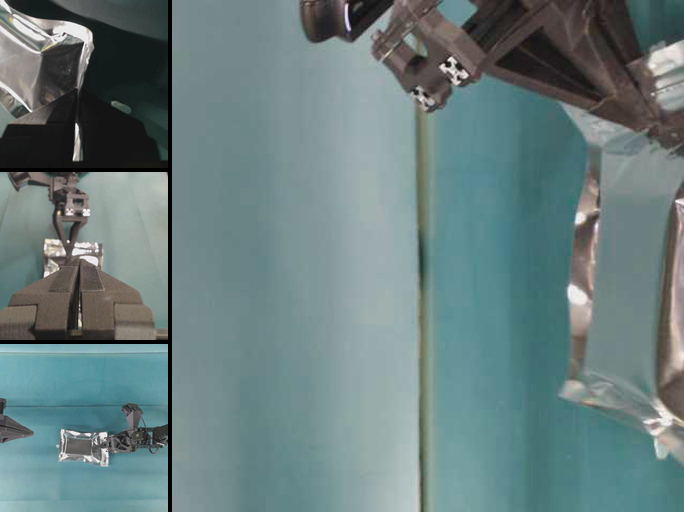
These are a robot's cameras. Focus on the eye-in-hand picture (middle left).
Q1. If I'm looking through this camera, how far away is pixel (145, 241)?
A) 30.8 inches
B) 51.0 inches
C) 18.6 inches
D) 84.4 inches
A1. C

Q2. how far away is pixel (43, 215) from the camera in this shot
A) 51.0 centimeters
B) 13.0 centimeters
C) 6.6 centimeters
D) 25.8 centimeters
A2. A

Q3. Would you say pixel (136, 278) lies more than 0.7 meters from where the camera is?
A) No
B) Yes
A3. A

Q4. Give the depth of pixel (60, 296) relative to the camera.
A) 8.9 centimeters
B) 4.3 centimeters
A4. A

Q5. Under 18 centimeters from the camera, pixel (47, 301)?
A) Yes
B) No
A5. A

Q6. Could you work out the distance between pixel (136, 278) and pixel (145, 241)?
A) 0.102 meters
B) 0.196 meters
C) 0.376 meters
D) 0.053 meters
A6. A

